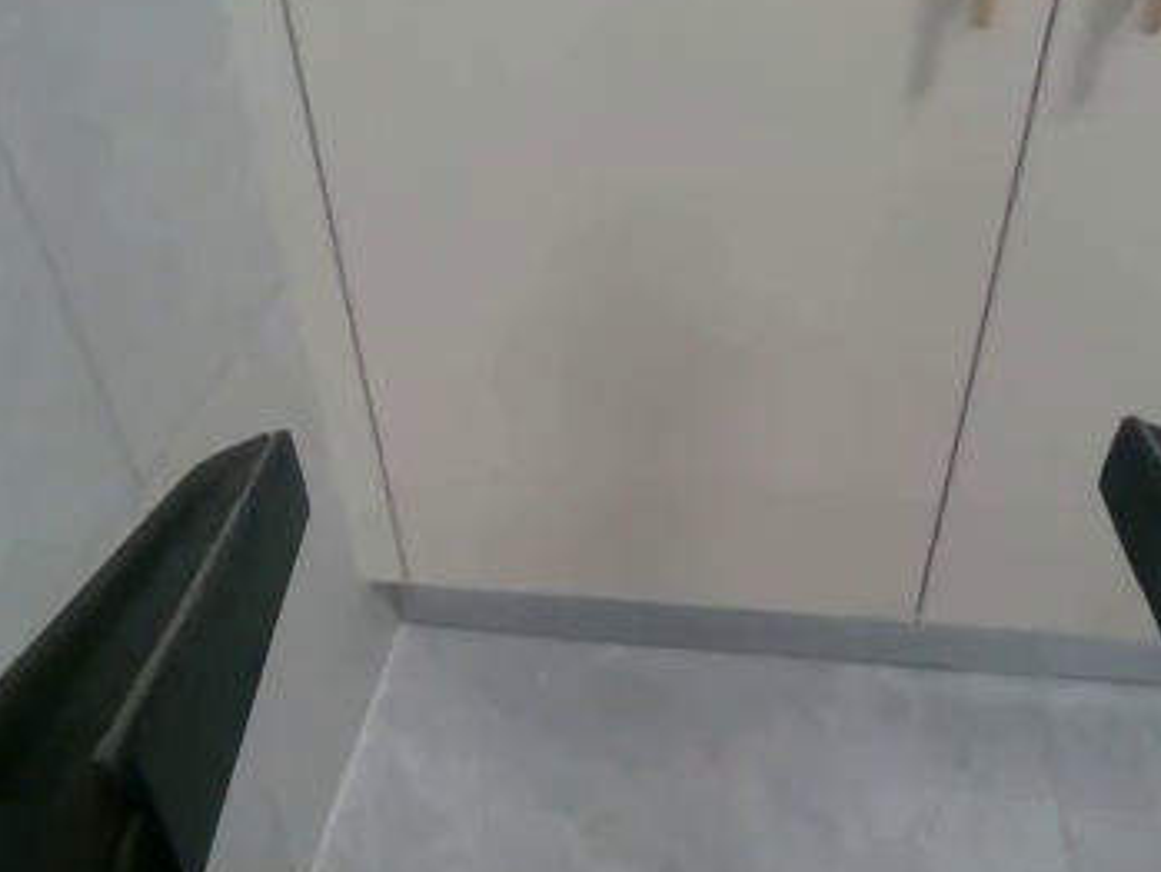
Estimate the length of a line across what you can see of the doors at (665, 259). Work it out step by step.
True size ≈ 38.8 cm
Endpoints: (340, 259), (989, 259)
Apparent size = 989 - 340 = 649 px
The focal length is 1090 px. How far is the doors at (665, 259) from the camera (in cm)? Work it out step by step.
Depth = focal length × true size / apparent size = 1090 × 38.8 / 649 = 65.2 cm
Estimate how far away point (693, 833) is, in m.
0.817
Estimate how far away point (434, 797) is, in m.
0.832
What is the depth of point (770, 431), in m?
0.729
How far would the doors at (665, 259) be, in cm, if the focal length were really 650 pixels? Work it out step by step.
Depth = focal length × true size / apparent size = 650 × 38.8 / 649 = 38.9 cm
